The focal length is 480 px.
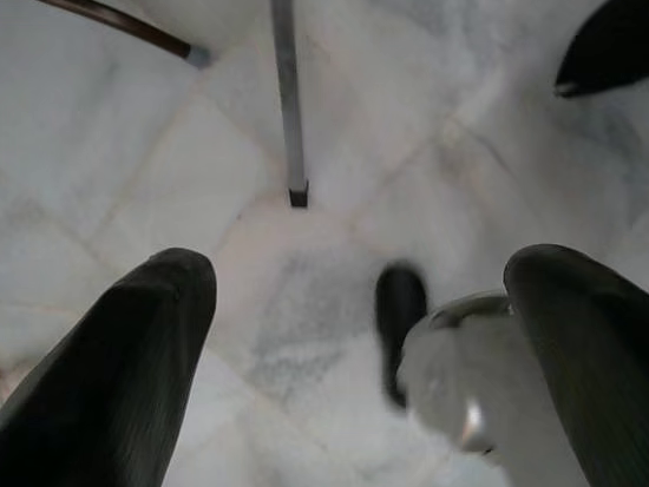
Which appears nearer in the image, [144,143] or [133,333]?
[133,333]

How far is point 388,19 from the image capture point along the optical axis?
2.049ft

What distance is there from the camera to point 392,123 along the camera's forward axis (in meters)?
0.628

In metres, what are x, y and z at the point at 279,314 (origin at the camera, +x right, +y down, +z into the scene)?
(-0.060, 0.094, 0.641)

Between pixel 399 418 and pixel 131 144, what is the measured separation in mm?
512

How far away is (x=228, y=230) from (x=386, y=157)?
231mm

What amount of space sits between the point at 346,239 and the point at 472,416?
1.299ft

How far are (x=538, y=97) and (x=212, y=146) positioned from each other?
0.433 m

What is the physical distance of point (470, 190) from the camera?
626 millimetres

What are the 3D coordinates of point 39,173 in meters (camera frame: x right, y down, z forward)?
(-0.387, -0.095, 0.656)

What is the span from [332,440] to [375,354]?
131 millimetres

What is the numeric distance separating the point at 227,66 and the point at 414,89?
24.9 centimetres

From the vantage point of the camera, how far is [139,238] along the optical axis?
25.61 inches

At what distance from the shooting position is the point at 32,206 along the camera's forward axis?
65.8 centimetres

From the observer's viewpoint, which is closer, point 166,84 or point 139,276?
point 139,276

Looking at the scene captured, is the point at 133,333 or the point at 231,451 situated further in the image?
the point at 231,451

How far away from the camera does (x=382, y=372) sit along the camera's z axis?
0.632 m

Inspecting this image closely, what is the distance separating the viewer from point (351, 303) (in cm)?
63.6

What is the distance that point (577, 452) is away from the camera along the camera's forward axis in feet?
0.260

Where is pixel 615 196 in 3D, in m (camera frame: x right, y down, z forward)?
(0.382, -0.062, 0.617)

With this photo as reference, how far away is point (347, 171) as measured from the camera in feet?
2.072
